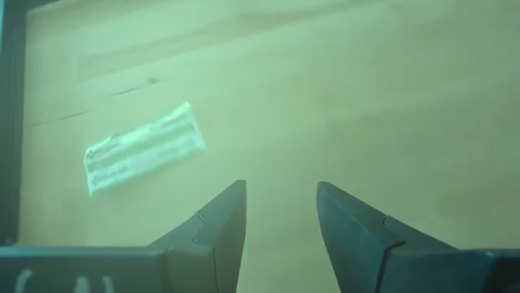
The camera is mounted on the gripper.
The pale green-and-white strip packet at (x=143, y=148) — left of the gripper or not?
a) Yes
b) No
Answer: a) Yes
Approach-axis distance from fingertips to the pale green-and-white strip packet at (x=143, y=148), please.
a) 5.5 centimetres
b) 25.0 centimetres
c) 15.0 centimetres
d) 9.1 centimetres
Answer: d) 9.1 centimetres
